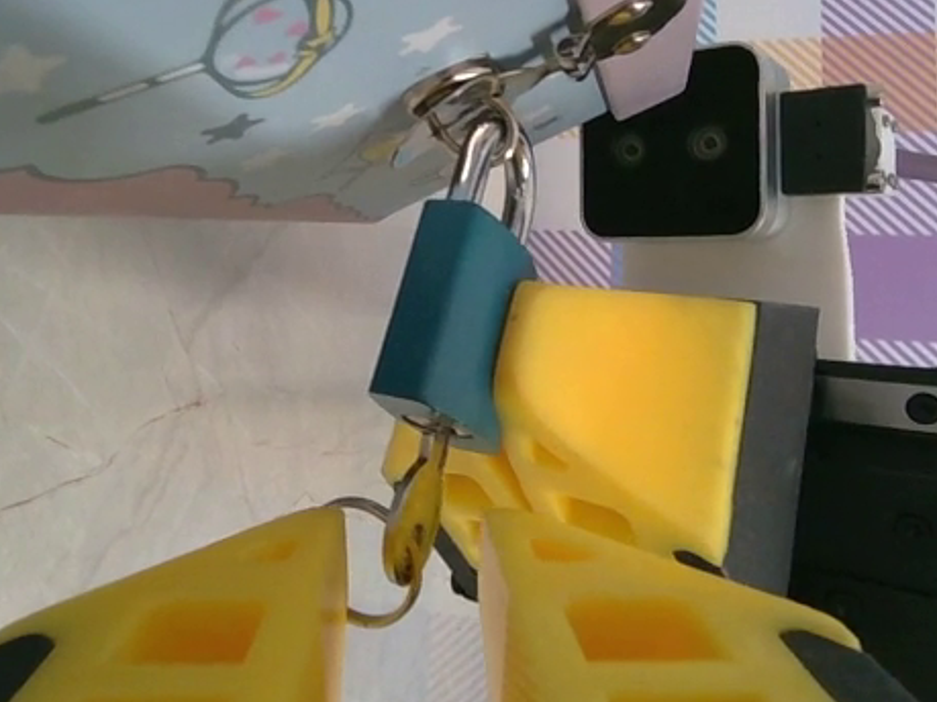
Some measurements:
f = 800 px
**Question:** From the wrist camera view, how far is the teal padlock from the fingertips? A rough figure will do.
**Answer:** About 1 in from the teal padlock.

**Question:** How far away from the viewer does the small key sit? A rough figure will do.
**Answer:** It's roughly 4 in from the lens.

